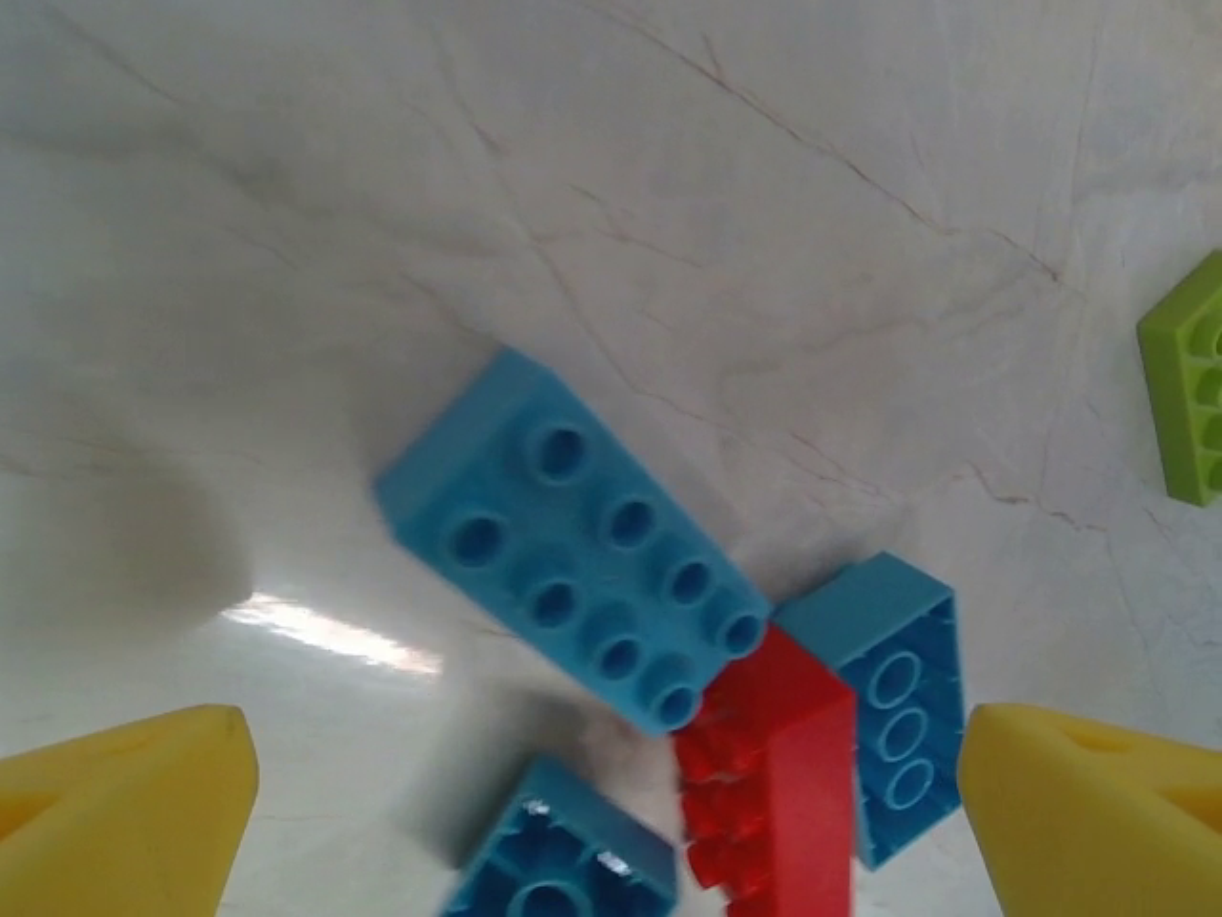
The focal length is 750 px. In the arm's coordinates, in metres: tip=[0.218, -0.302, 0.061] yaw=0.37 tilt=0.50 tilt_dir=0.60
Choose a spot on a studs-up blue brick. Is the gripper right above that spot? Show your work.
Studs-up blue brick: at (583, 545)
Spot straight below the gripper: (531, 648)
Offset right in the image ~ 0.009 m
Offset up in the image ~ 0.015 m
Image right, in the arm's axes = (cos(yaw), sin(yaw)) = (cos(0.37), sin(0.37)) = (0.932, 0.362)
Image up, in the arm's axes = (-sin(yaw), cos(yaw)) = (-0.362, 0.932)
Move = offset right * image right + offset up * image up = 0.009 * (0.932, 0.362) + 0.015 * (-0.362, 0.932) = (0.003, 0.017) m
Goal = tip + move = (0.218, -0.302) + (0.003, 0.017) = (0.221, -0.285) m
Length of the move = sqrt(0.003**2 + 0.017**2) = 0.017 m
Lined up (within 0.02 m)? 0.017 < 0.02, so yes
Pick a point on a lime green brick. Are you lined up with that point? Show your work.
Lime green brick: at (1194, 383)
Spot straight below the gripper: (531, 648)
Offset right in the image ~ 0.180 m
Offset up in the image ~ 0.018 m
Image right, in the arm's axes = (cos(yaw), sin(yaw)) = (cos(0.37), sin(0.37)) = (0.932, 0.362)
Image up, in the arm's axes = (-sin(yaw), cos(yaw)) = (-0.362, 0.932)
Move = offset right * image right + offset up * image up = 0.180 * (0.932, 0.362) + 0.018 * (-0.362, 0.932) = (0.161, 0.082) m
Goal = tip + move = (0.218, -0.302) + (0.161, 0.082) = (0.379, -0.220) m
Length of the move = sqrt(0.161**2 + 0.082**2) = 0.181 m
Lined up (within 0.02 m)? 0.181 >= 0.02, so no
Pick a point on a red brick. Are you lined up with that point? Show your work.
Red brick: at (783, 784)
Spot straight below the gripper: (531, 648)
Offset right in the image ~ 0.041 m
Offset up in the image ~ -0.033 m
Image right, in the arm's axes = (cos(yaw), sin(yaw)) = (cos(0.37), sin(0.37)) = (0.932, 0.362)
Image up, in the arm's axes = (-sin(yaw), cos(yaw)) = (-0.362, 0.932)
Move = offset right * image right + offset up * image up = 0.041 * (0.932, 0.362) + (-0.033) * (-0.362, 0.932) = (0.050, -0.016) m
Goal = tip + move = (0.218, -0.302) + (0.050, -0.016) = (0.268, -0.318) m
Length of the move = sqrt(0.050**2 + (-0.016)**2) = 0.052 m
Lined up (within 0.02 m)? 0.052 >= 0.02, so no
